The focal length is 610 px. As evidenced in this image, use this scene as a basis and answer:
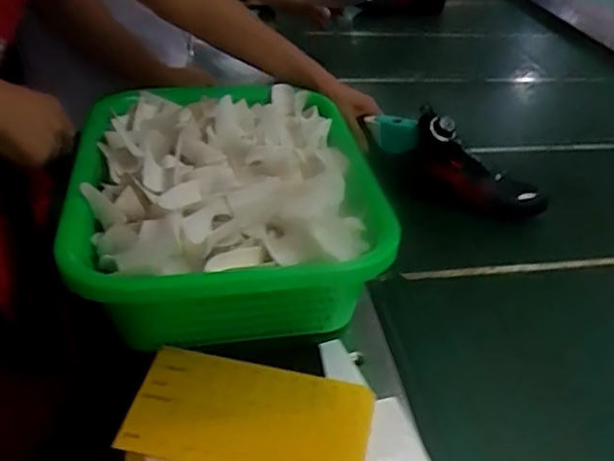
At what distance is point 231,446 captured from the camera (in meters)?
0.483

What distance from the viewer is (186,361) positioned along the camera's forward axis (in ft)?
1.761

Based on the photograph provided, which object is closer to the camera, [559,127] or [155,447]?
[155,447]

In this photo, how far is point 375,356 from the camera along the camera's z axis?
58.0cm

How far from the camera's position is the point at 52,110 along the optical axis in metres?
0.542

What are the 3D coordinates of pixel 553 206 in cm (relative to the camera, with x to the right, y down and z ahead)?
(33.5, -3.3, 80.8)

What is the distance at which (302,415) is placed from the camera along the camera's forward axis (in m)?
0.504

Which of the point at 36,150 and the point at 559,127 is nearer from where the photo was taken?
the point at 36,150

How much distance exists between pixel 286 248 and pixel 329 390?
0.424 feet

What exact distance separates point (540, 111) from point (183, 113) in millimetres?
1213

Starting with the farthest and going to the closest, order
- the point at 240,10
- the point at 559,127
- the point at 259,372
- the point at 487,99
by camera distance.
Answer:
the point at 559,127 > the point at 487,99 > the point at 240,10 > the point at 259,372

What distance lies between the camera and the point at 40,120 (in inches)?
20.18

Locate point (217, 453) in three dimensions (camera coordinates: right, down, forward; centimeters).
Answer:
(-6.9, 17.3, 47.9)

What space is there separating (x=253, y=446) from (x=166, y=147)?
345 mm

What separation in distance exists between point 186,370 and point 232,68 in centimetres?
78.2

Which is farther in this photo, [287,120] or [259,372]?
[287,120]

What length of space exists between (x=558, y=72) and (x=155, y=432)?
145.4 centimetres

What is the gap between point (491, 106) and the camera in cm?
151.0

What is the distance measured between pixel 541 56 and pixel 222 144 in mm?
1186

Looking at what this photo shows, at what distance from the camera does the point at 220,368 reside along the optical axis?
0.534 metres

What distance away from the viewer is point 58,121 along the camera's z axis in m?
0.545

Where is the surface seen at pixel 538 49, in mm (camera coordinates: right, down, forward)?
(596, -468, 1536)

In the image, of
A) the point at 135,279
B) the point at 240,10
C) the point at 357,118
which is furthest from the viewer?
the point at 357,118
